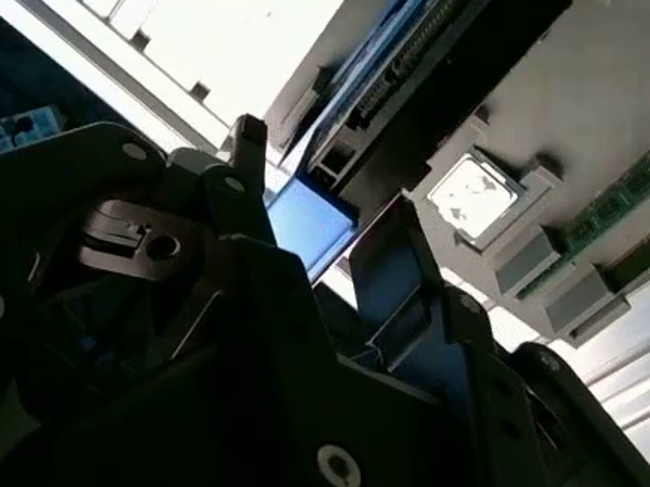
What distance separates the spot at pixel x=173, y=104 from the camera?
310 mm

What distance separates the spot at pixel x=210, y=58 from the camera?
296 mm

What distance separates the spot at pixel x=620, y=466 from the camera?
103 mm

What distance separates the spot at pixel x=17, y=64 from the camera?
1160 mm

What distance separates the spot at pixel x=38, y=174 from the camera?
86 mm

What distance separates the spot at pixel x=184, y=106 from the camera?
309 mm

